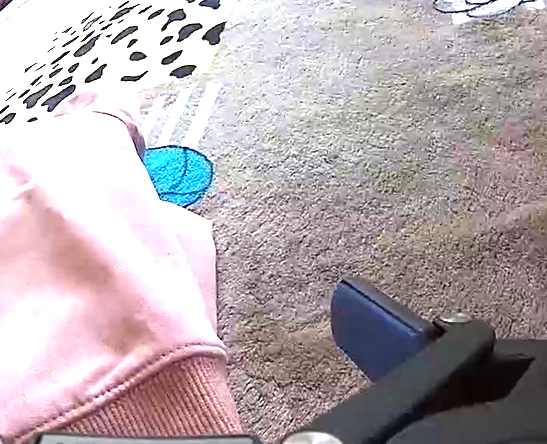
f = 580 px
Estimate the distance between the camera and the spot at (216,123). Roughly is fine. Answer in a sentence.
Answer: Along the camera's viewing axis, the spot at (216,123) is 36 centimetres out.
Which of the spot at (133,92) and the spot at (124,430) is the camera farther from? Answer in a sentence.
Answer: Of the spot at (133,92) and the spot at (124,430), the one with the larger depth is the spot at (133,92).
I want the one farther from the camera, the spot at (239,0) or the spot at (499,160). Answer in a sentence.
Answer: As for the spot at (239,0) and the spot at (499,160), the farther away is the spot at (239,0).
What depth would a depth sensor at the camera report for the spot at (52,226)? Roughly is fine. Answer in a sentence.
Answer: The camera is separated from the spot at (52,226) by 24 centimetres.
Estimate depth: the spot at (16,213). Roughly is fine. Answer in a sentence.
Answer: Along the camera's viewing axis, the spot at (16,213) is 25 centimetres out.
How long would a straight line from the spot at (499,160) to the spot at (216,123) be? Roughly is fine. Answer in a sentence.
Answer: The actual distance between the spot at (499,160) and the spot at (216,123) is close to 18 centimetres.
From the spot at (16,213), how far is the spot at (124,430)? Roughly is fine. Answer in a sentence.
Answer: From the spot at (16,213) to the spot at (124,430) it is 13 centimetres.
